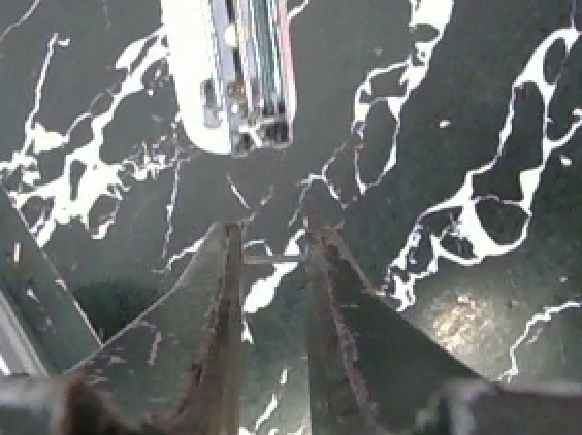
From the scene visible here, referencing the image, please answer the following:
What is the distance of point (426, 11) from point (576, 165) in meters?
0.071

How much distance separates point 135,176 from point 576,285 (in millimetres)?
168

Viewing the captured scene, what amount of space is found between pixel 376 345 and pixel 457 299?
0.518ft

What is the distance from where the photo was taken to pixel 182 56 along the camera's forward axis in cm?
21.4

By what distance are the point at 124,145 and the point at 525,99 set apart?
0.156 m

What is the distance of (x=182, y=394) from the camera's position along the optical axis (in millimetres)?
77

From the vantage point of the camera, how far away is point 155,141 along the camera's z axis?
31.0 centimetres

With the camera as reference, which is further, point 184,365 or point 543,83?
point 543,83

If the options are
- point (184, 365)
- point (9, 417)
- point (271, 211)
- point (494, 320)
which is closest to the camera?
point (9, 417)

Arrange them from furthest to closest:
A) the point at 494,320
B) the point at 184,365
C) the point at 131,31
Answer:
the point at 131,31, the point at 494,320, the point at 184,365

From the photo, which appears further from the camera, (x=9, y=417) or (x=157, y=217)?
(x=157, y=217)

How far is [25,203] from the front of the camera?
1.122ft

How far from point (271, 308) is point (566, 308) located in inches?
3.78

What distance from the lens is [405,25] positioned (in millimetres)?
264

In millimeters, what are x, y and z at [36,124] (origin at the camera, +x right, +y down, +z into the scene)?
(-110, -40, 345)

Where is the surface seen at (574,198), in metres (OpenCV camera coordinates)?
(0.081, -0.006, 0.230)

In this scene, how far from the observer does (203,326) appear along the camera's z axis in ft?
0.319

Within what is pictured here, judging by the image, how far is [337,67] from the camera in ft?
0.901

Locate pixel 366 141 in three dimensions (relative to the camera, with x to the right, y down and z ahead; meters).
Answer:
(0.025, -0.025, 0.266)

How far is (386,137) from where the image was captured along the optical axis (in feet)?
0.860

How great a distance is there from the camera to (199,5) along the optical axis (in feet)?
0.658

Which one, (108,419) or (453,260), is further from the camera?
(453,260)

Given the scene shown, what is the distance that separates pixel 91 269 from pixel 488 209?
0.517 feet
